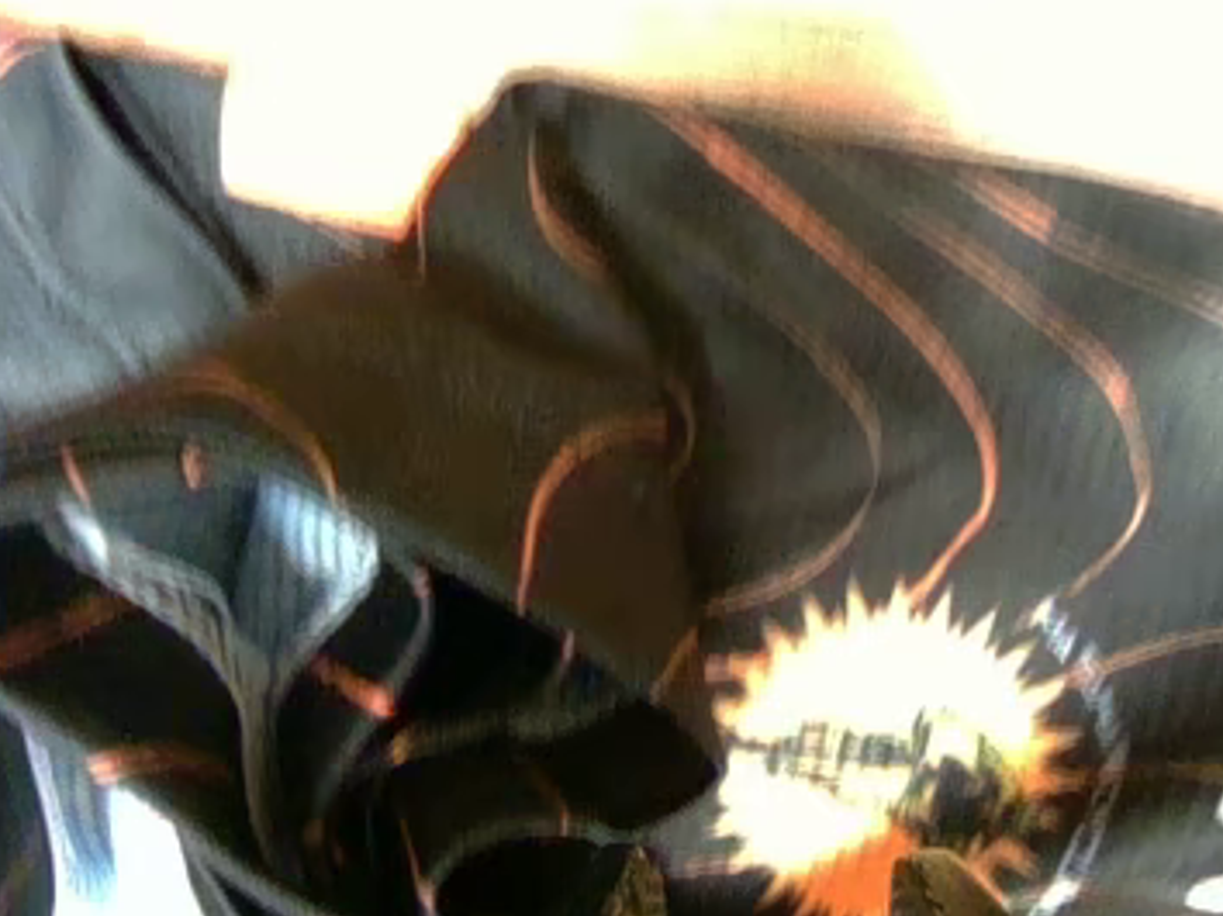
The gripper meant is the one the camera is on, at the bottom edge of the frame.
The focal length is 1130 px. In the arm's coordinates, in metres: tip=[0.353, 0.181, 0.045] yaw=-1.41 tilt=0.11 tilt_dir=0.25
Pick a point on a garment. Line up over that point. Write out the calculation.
Garment: pixel (837, 506)
Going straight down, the gripper lands at: (773, 744)
Error right in the picture ~ 0.007 m
Error up in the picture ~ 0.024 m
Picture right, in the arm's axes = (cos(yaw), sin(yaw)) = (cos(-1.41), sin(-1.41)) = (0.160, -0.987)
Picture up, in the arm's axes = (-sin(yaw), cos(yaw)) = (0.987, 0.160)
Move = error right * picture right + error up * picture up = 0.007 * (0.160, -0.987) + 0.024 * (0.987, 0.160) = (0.025, -0.003) m
New position = tip + move = (0.353, 0.181) + (0.025, -0.003) = (0.378, 0.178) m
Length of the move = sqrt(0.025**2 + (-0.003)**2) = 0.025 m
Lined up before moving (within 0.02 m)? 0.025 >= 0.02, so no
